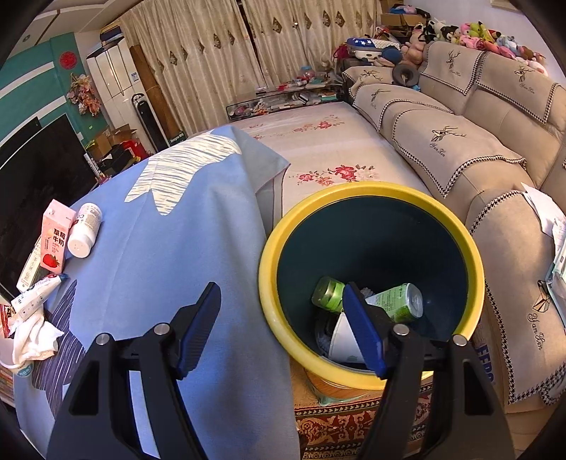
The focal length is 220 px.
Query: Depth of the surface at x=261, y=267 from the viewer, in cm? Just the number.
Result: 21
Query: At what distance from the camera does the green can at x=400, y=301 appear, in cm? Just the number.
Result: 25
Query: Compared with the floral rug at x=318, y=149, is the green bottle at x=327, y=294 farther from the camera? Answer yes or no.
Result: no
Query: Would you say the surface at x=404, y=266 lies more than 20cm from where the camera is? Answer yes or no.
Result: yes
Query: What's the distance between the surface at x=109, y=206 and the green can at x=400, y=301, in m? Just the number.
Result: 0.48
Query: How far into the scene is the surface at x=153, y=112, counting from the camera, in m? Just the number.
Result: 1.83
